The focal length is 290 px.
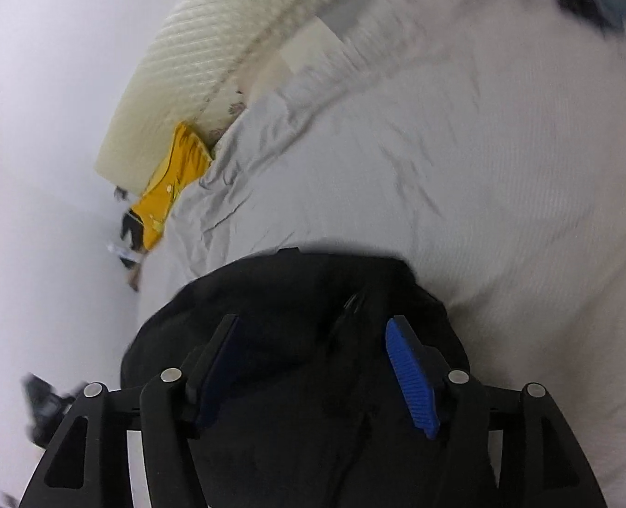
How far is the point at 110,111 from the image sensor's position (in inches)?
39.03

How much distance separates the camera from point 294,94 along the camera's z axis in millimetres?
597

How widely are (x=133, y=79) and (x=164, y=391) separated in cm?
132.6

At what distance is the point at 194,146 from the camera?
41.82 inches

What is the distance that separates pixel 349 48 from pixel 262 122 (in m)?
0.289

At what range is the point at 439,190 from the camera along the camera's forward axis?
0.330 metres

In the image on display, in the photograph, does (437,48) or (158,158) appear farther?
(158,158)

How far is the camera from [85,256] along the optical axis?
1.373m

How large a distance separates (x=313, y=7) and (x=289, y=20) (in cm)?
10.6

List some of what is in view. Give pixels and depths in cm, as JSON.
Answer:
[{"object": "cream quilted headboard", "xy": [203, 58], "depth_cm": 85.6}, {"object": "yellow cloth", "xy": [169, 174], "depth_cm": 113.1}]

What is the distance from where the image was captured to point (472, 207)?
28.9 centimetres

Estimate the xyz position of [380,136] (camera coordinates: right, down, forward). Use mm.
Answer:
(112, -194, 432)

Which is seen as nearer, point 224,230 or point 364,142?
point 364,142

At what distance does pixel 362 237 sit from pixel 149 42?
1.197 metres

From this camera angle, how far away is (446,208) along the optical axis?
0.314 meters

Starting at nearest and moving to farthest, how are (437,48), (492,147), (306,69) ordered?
(492,147), (437,48), (306,69)

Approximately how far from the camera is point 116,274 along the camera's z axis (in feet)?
4.992

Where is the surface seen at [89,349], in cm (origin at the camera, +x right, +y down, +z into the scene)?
(-126.1, 55.4, 116.3)
